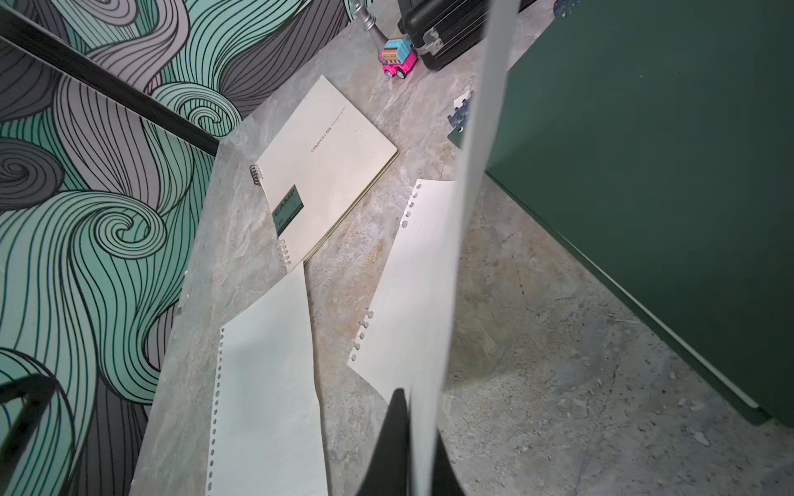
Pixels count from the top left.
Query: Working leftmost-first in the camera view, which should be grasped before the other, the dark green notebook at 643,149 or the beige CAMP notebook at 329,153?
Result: the beige CAMP notebook
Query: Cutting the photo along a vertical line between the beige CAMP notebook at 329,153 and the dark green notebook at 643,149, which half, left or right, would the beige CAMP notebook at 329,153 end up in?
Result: left
